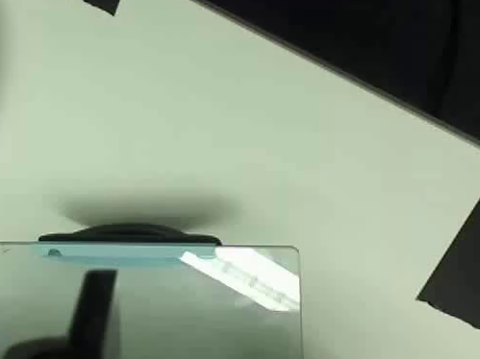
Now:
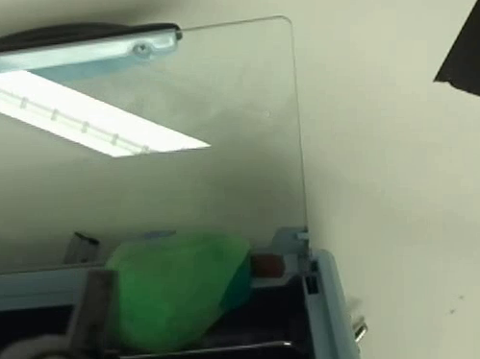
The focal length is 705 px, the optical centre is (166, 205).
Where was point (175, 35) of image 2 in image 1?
[215, 247]
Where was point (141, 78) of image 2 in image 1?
[188, 273]
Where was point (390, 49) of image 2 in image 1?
[380, 273]
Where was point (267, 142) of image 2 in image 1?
[284, 327]
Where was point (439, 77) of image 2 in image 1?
[419, 297]
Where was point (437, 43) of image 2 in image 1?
[417, 273]
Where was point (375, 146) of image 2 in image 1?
[368, 342]
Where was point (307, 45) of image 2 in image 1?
[318, 261]
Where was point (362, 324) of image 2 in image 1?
out of view
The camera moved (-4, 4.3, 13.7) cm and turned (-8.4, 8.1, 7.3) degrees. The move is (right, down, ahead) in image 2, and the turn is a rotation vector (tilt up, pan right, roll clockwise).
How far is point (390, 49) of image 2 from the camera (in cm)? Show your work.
Match in image 1: (380, 273)
Lens distortion: small
With the camera's turn undone = (380, 273) rotated by (8.4, -8.1, -7.3) degrees = (275, 148)
Disparity in x = 275 - 390 = -115 px
Pixels from centre = 275 - 166 = 109 px
Depth = (focal length * move right - pixels from centre * move ahead) / disparity = (705 * (-4) - 109 * 13.7) / (-115) = (-2820 - 1493.3) / (-115) = -4313.3 / (-115) = 37.5 cm
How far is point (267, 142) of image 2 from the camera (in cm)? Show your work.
Match in image 1: (284, 327)
Lens distortion: small
With the camera's turn undone = (284, 327) rotated by (8.4, -8.1, -7.3) degrees = (190, 212)
Disparity in x = 190 - 267 = -77 px
Pixels from centre = 190 - 166 = 24 px
Depth = (focal length * move right - pixels from centre * move ahead) / disparity = (705 * (-4) - 24 * 13.7) / (-77) = (-2820 - 328.8) / (-77) = -3148.8 / (-77) = 40.9 cm
